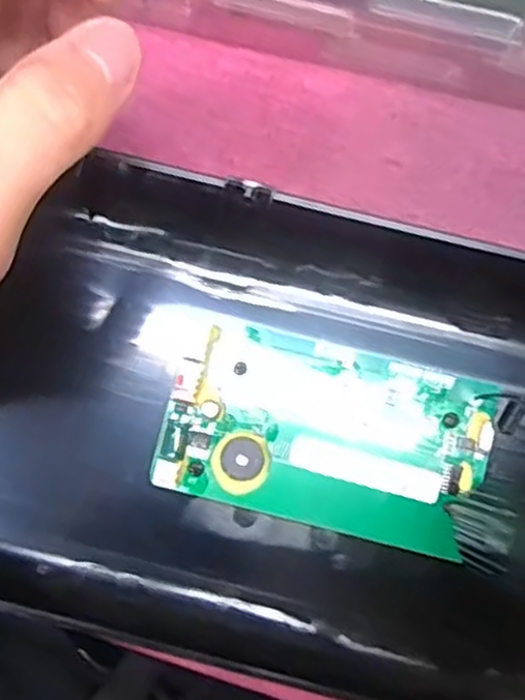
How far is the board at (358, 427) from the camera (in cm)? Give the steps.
Endpoints: (168, 398), (485, 477)
Physical size ≈ 10.8 cm
Apparent size = sqrt((485 - 168)^2 + (477 - 398)^2) = 327 px
Focal length ≈ 750 px
Distance from the camera = focal length * physical size / apparent size = 750 * 10.8 / 327 = 24.8 cm
